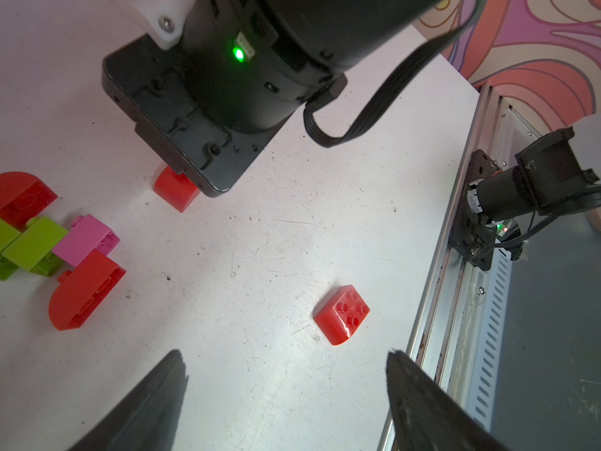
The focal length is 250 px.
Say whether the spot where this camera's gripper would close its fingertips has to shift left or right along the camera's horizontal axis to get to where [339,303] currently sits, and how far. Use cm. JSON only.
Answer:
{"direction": "right", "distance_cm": 4.4}

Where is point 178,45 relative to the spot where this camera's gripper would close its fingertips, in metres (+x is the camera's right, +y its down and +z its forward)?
(-0.046, -0.123, 0.009)

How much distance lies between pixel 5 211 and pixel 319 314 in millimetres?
254

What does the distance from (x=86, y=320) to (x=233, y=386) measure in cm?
12.3

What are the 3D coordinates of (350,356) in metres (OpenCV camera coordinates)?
(0.050, 0.124, 0.261)

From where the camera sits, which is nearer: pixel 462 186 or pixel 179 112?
pixel 179 112

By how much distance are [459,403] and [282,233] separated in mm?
267

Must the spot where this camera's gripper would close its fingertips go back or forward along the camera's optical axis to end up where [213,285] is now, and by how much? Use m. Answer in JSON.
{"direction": "forward", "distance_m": 0.126}

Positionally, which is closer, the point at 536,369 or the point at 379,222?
the point at 379,222

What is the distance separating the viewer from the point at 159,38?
0.317ft

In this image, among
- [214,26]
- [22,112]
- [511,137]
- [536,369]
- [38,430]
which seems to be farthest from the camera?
[511,137]

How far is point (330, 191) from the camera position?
0.307m

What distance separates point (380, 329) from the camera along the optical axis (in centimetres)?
28.5

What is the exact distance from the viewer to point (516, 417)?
0.328 m

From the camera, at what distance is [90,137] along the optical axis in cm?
21.0

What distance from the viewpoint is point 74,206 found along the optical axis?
0.192 meters

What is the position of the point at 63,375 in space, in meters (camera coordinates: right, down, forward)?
(-0.165, 0.098, 0.164)

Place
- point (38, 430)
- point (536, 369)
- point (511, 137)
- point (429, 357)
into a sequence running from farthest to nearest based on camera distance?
point (511, 137) > point (536, 369) > point (429, 357) > point (38, 430)

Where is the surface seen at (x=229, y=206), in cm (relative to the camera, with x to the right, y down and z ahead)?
(-7.2, -1.8, 24.8)

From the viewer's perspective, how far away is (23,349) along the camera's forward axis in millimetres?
158

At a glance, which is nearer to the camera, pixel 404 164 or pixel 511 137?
pixel 404 164

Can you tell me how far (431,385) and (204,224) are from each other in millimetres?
207

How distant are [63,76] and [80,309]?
20.0cm

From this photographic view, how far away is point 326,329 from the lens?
25.1 centimetres

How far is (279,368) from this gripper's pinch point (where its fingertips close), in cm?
15.1

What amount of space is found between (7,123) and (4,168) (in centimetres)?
3.8

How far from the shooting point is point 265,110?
0.358ft
